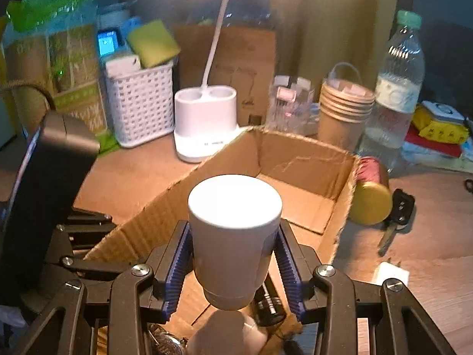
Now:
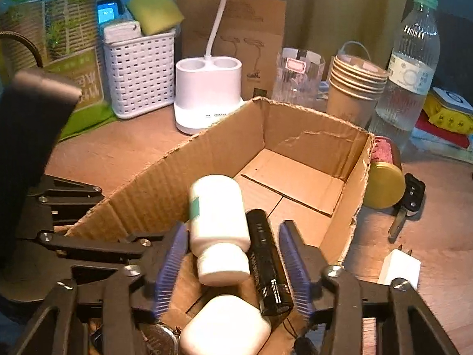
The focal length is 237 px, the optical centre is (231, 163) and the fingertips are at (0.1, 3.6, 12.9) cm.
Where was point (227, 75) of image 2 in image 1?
[223, 104]
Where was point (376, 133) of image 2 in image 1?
[365, 153]
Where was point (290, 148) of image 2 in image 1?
[283, 173]
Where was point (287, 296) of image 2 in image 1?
[280, 307]
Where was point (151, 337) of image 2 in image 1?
[161, 347]
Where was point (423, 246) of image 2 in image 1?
[413, 257]
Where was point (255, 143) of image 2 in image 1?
[251, 169]
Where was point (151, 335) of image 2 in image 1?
[161, 344]
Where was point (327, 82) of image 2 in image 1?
[318, 105]
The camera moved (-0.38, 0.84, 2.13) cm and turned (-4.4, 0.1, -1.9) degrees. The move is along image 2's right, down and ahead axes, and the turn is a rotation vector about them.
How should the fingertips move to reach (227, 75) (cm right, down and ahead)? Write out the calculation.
Same point in image 1: (223, 104)
Lens distortion: small
Corrected for the turn = (223, 104) rotated by (4.4, -0.1, 1.9) degrees = (225, 84)
Disparity in y = 84 - 75 = 9 px, too small to triangulate
Depth ≈ 30.0 cm
Right of the camera ≈ -0.6 cm
Down from the camera ≈ -11.8 cm
Offset = (right, down, depth) - fingertips = (-0.6, -11.8, 30.0) - (0.1, 3.6, 12.9) = (-0.7, -15.4, 17.1) cm
If I closed now, would that point be between the fingertips? no
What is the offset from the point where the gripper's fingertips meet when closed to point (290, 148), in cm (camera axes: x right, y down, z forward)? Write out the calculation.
Same point in image 1: (283, 173)
Lens distortion: small
Corrected for the turn = (283, 173) rotated by (4.4, -0.1, 1.9) degrees = (282, 157)
Disparity in y = 157 - 148 = 9 px, too small to triangulate
Depth ≈ 26.0 cm
Right of the camera = (x - centre x) · depth / focal length = (290 - 231) · 26.0 / 237 = 6.5 cm
Down from the camera = (y - centre y) · depth / focal length = (148 - 163) · 26.0 / 237 = -1.6 cm
Offset = (right, down, depth) - fingertips = (6.5, -1.6, 26.0) - (0.1, 3.6, 12.9) = (6.4, -5.2, 13.1) cm
If I closed now, would that point be between the fingertips? no
